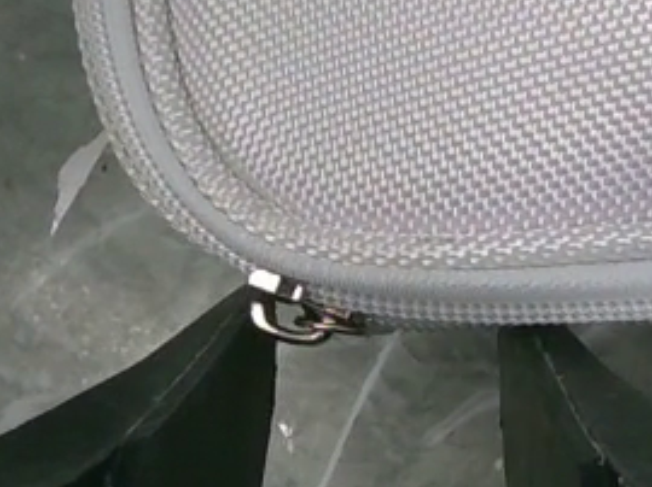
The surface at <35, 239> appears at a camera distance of 22.1 cm.
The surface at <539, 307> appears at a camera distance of 11.1 cm.
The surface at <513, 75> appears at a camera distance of 10.9 cm.
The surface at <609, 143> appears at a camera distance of 10.6 cm.
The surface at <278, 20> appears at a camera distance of 11.7 cm.
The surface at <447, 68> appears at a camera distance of 11.1 cm.
